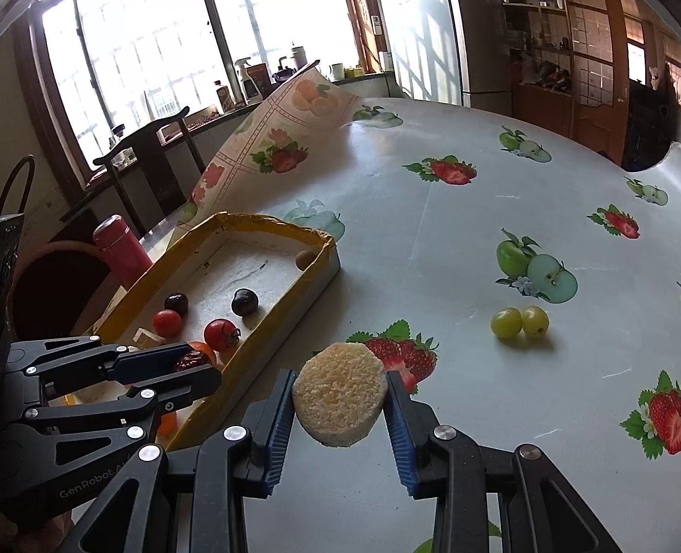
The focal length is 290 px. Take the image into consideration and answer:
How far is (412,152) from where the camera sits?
38.5cm

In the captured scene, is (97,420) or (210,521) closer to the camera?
(210,521)

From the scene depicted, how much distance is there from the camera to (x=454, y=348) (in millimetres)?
210

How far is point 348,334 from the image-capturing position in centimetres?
24.0

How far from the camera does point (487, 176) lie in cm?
33.5

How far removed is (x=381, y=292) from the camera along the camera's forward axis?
26.4 centimetres

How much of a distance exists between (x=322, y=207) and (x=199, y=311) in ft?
0.62

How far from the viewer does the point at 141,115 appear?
0.94m

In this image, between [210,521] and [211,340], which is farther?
[211,340]

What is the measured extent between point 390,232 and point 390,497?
0.25 meters

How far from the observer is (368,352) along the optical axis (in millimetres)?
110

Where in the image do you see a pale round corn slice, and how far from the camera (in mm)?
[339,393], 99 mm

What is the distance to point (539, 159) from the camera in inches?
13.96

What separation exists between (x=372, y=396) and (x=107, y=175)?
134.4cm

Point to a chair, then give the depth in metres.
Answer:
(148, 164), 0.968 metres

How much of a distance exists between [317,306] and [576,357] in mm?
232

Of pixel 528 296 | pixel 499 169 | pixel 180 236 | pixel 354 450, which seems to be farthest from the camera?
pixel 180 236

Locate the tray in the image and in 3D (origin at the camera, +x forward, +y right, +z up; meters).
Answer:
(281, 227), at (0.316, -0.064, 0.055)

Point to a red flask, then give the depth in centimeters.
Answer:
(122, 254), 37.2 centimeters

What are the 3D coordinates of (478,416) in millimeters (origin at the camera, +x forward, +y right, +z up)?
(165, 93, -91)

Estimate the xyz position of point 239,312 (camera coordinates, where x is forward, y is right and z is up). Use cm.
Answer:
(26.4, -9.6, -3.3)
